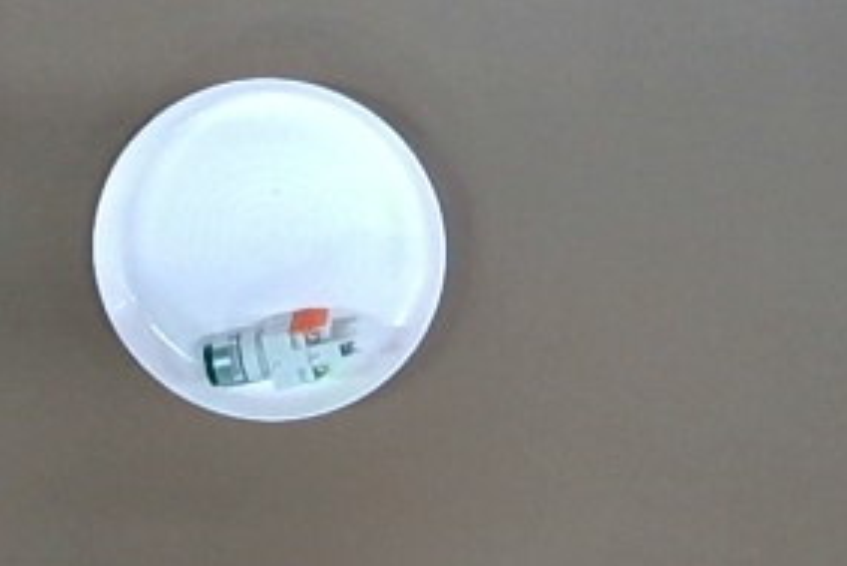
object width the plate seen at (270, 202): 7.3 inches.
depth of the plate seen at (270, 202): 24.4 inches.
